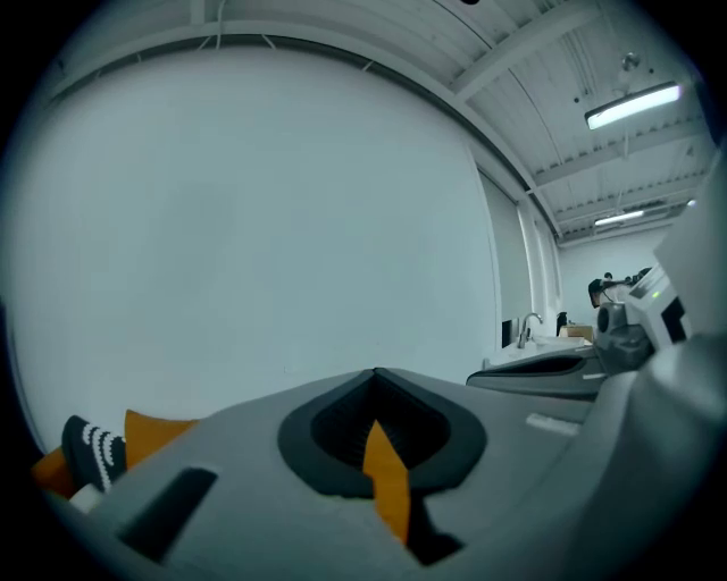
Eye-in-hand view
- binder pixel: Not found
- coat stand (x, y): Coat stand not found
